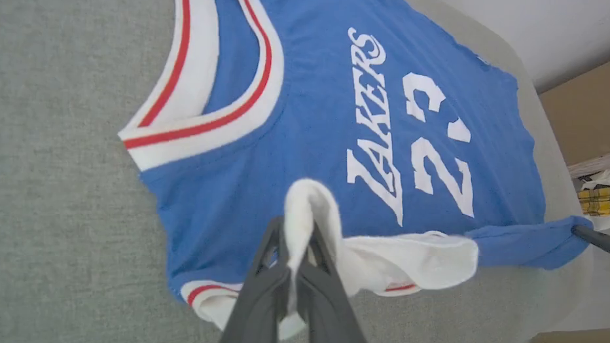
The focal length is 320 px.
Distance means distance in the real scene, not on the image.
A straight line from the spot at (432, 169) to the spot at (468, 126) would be 10.2 cm long.
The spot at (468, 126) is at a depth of 35.2 cm.
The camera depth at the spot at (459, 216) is 29.4 cm.
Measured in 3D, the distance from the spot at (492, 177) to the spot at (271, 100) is 26.0 cm.
